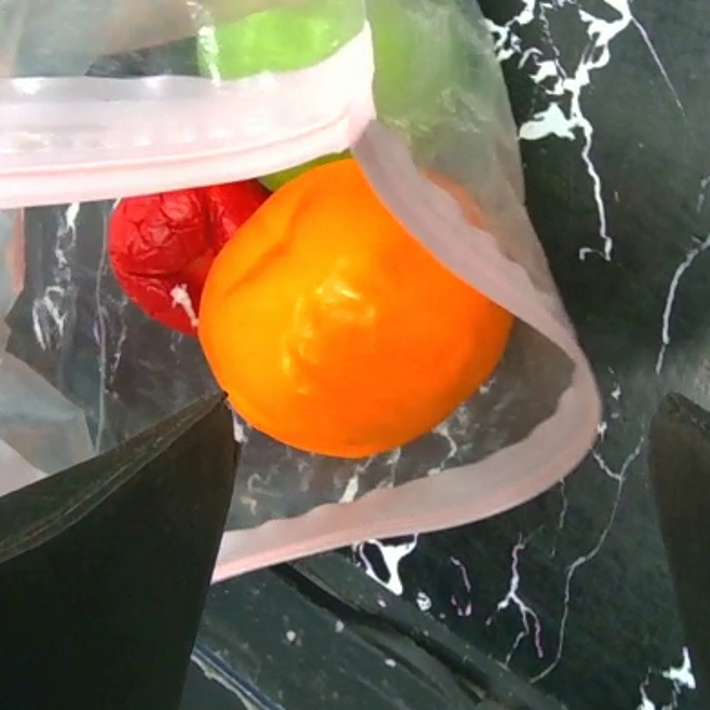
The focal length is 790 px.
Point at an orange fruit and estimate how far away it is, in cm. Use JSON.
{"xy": [350, 337], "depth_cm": 17.7}
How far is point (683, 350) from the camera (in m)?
0.243
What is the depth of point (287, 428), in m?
0.186
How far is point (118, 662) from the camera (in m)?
0.096
